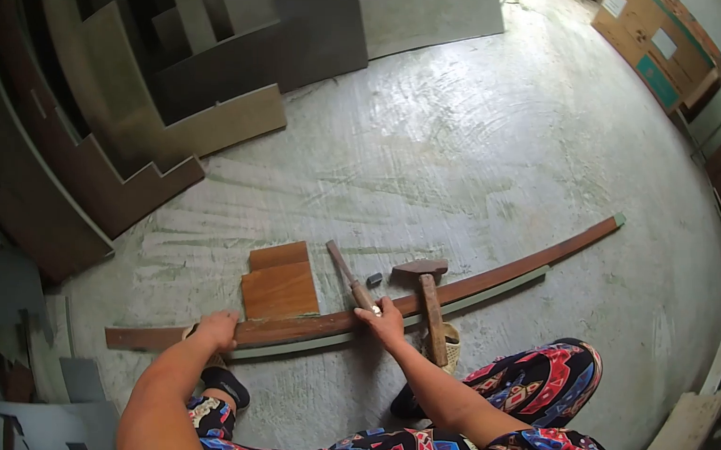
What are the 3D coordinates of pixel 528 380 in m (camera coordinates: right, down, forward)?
(0.233, 0.227, 0.316)

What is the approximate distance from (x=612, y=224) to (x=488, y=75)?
0.70m

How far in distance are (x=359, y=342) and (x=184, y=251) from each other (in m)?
0.49

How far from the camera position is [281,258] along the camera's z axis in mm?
648

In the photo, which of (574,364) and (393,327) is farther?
(393,327)

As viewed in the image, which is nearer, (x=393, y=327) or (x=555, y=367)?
(x=555, y=367)

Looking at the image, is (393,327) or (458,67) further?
(458,67)

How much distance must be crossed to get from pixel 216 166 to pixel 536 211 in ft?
3.02

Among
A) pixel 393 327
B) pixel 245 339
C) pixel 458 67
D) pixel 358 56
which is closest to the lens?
pixel 393 327

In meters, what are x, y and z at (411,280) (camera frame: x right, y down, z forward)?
(0.117, 0.131, 0.664)

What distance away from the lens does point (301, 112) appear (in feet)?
2.56

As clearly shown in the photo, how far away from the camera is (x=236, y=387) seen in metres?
0.53

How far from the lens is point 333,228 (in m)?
0.69

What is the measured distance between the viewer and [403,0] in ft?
2.54

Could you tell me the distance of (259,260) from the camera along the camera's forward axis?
0.65m

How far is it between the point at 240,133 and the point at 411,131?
47.2cm

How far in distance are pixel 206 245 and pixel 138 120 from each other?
38.5 centimetres

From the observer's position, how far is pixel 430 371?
0.42 metres

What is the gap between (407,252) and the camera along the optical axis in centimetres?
68.2

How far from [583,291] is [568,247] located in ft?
0.52

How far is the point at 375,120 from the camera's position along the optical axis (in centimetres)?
78.8

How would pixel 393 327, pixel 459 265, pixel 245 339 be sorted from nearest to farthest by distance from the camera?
1. pixel 393 327
2. pixel 245 339
3. pixel 459 265

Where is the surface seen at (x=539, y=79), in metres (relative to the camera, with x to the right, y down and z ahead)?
(0.734, -0.566, 0.903)
